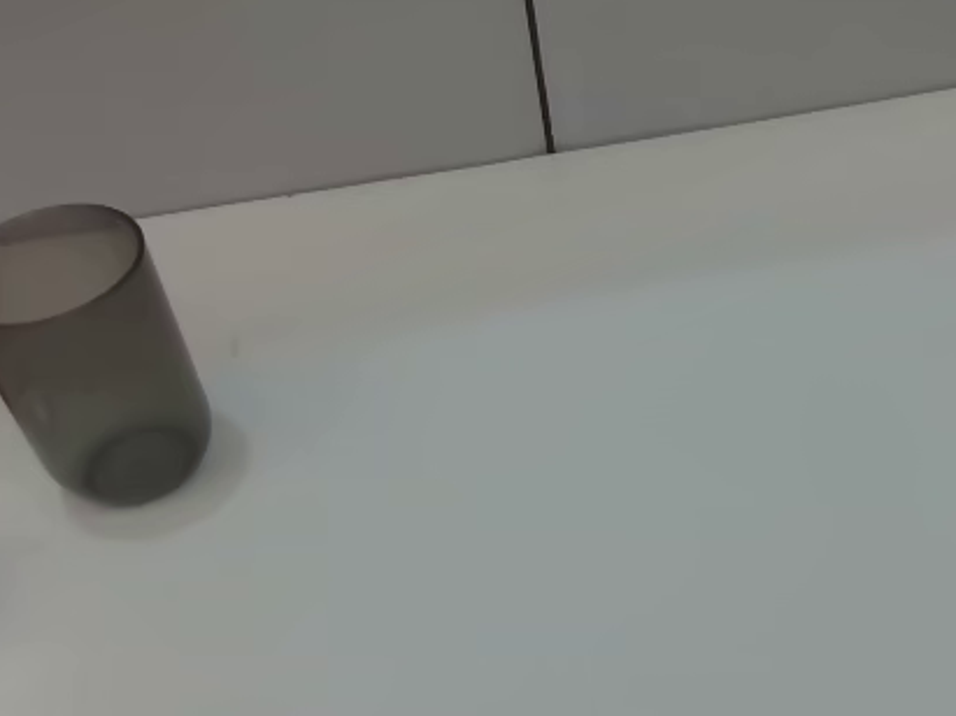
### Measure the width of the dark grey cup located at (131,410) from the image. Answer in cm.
Approx. 6.4 cm.

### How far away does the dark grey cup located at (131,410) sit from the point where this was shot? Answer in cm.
Approx. 50.5 cm.

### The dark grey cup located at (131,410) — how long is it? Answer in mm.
Approx. 112 mm.

